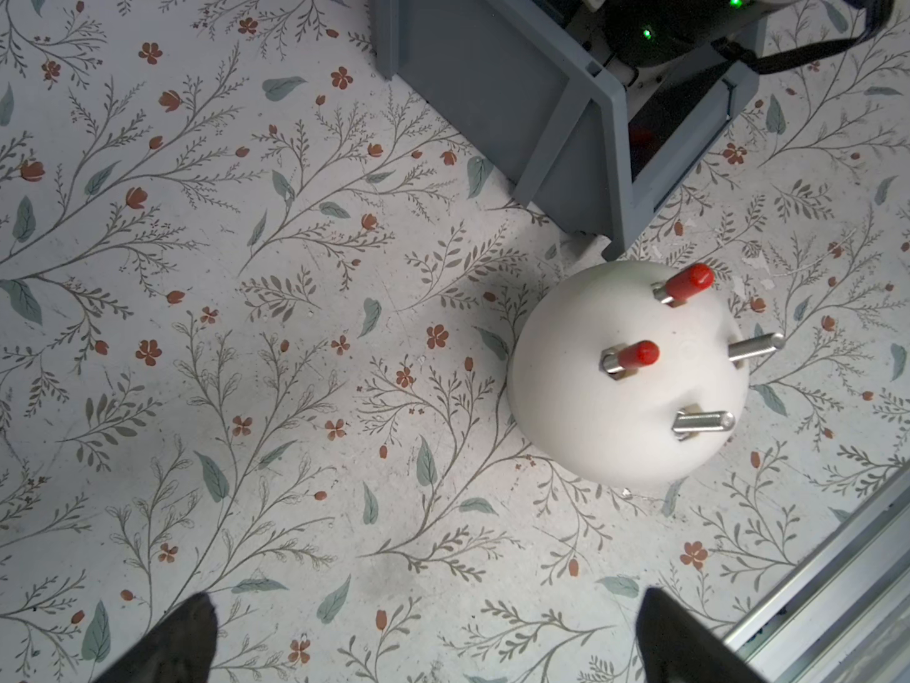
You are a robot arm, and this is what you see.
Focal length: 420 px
<question>Which way should I jog the tool to line it up with the white dome at (595, 420), left or right?</question>
<answer>right</answer>
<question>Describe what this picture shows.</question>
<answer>A white rounded object with four metal pegs, two of them with red tips, sits on a floral-patterned surface beside a grey bin holding dark items.</answer>
<question>How far from the camera would you say the white dome at (595, 420) is? Give it in cm. Digits only.</question>
<answer>20.0</answer>
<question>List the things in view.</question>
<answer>A white dome with pegs, a grey bin with dark items inside, a floral surface, a metal rail and two dark gripper tips.</answer>
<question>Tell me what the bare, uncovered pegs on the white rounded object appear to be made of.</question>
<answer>Shiny metal</answer>
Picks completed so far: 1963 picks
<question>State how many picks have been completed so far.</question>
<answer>1963 picks</answer>
